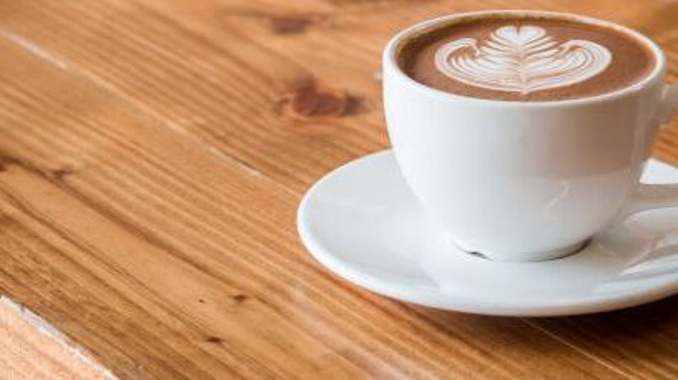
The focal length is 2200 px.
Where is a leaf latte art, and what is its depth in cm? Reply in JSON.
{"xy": [520, 60], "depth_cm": 74.6}
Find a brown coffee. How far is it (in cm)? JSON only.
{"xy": [527, 60], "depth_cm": 74.5}
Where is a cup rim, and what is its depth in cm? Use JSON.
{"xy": [525, 14], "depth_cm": 78.4}
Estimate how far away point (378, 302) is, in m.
0.74
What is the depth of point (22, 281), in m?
0.76
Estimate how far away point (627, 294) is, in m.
0.70
